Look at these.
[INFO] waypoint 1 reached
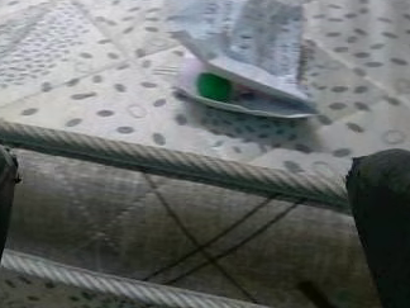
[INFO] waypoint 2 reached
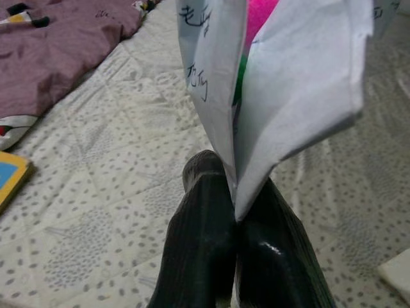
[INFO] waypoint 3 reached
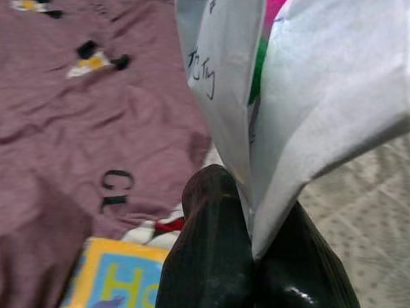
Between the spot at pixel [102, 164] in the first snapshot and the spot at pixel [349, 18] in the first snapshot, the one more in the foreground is the spot at pixel [102, 164] in the first snapshot.
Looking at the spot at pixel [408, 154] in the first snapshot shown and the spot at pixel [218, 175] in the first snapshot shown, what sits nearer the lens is the spot at pixel [408, 154] in the first snapshot shown.
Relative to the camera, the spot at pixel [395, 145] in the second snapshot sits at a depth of 56.0 centimetres.
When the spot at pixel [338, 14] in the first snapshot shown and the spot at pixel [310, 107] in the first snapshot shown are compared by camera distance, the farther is the spot at pixel [338, 14] in the first snapshot shown.
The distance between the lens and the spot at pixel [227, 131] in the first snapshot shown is 25.9 centimetres.
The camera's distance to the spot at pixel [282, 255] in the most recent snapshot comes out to 6.0 centimetres.
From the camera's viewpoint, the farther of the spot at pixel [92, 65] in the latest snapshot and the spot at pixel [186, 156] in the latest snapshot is the spot at pixel [92, 65] in the latest snapshot.
